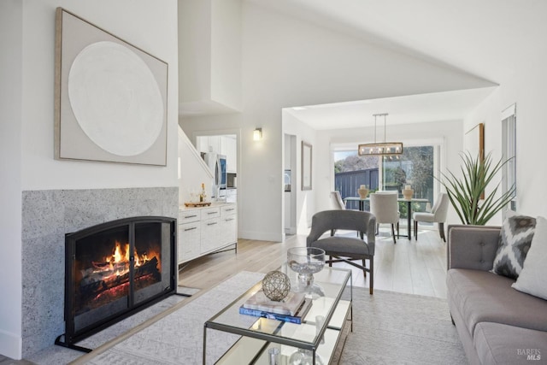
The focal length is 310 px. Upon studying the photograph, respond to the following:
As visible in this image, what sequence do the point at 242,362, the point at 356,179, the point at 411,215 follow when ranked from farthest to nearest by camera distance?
the point at 356,179 → the point at 411,215 → the point at 242,362

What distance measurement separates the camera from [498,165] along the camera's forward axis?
13.1 ft

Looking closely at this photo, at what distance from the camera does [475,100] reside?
4.86m

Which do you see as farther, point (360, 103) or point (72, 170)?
point (360, 103)

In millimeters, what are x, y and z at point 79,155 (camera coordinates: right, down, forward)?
(-1384, -196, 2207)

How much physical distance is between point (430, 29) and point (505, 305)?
3.00m

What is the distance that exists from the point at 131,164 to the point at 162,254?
903mm

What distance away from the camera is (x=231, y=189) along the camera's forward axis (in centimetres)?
757

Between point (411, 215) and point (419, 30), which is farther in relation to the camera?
point (411, 215)

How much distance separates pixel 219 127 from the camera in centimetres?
582

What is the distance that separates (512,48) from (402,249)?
9.85 ft

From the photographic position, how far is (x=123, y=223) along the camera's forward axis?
8.00 ft

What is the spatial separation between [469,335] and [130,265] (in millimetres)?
2374

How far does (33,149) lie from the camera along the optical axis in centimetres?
196

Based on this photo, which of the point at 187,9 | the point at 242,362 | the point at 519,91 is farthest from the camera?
the point at 187,9

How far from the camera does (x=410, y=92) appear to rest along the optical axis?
4.50m

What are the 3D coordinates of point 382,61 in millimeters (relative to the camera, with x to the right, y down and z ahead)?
(1624, -1809, 4602)

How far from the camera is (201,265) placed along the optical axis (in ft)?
13.1

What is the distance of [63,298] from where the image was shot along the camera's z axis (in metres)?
2.16

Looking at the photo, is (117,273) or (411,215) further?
(411,215)

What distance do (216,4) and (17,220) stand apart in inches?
166

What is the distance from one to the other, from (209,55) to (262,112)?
4.25 ft

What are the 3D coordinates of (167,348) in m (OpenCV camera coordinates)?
(-0.69, 1.08, 2.01)
